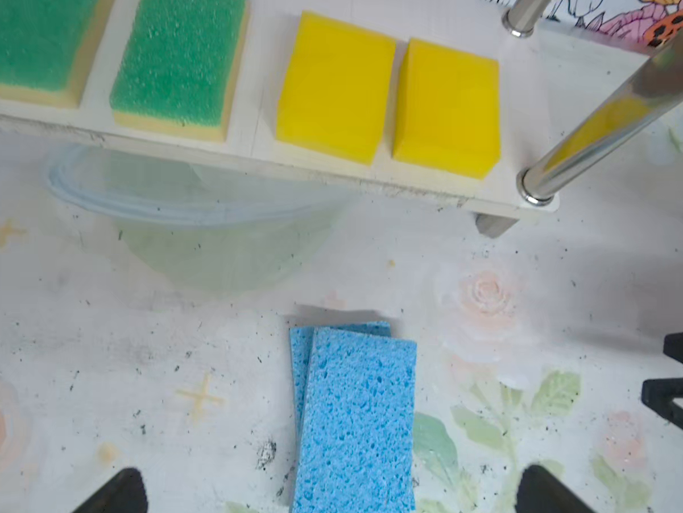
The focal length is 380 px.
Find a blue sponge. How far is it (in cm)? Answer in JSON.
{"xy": [353, 483], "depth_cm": 24.2}
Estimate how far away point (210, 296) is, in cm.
29.4
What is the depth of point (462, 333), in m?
0.317
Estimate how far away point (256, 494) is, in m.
0.258
